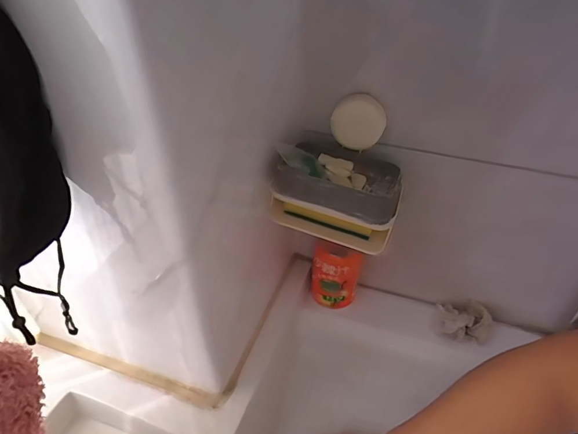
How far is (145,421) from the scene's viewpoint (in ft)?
1.391

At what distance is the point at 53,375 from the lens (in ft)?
1.510

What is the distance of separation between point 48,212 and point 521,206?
1.440 ft

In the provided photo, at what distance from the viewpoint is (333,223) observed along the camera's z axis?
16.74 inches

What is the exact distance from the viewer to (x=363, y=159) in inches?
17.17

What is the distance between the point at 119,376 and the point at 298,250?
277 millimetres

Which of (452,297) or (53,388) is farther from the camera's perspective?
(452,297)

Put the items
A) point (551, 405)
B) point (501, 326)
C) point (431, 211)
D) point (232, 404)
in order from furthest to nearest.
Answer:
1. point (501, 326)
2. point (431, 211)
3. point (232, 404)
4. point (551, 405)

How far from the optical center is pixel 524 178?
40.9cm

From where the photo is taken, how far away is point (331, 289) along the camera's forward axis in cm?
52.5

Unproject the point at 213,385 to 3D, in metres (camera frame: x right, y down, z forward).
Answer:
(-0.078, 0.176, 0.430)

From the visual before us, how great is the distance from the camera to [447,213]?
46.7 centimetres

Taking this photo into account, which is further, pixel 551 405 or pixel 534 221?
pixel 534 221

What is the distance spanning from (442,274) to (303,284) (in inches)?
7.17

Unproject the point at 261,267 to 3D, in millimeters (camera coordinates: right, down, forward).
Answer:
(-37, 68, 553)

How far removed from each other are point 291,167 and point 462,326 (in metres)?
0.289

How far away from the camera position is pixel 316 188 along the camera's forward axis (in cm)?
38.7

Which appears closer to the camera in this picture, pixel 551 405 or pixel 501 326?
pixel 551 405

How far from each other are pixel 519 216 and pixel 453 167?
0.094 m

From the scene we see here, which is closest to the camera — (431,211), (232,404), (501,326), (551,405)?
(551,405)

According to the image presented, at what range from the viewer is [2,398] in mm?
201

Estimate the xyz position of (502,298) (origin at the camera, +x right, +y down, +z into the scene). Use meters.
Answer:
(0.266, 0.102, 0.514)

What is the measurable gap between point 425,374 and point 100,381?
0.382 metres
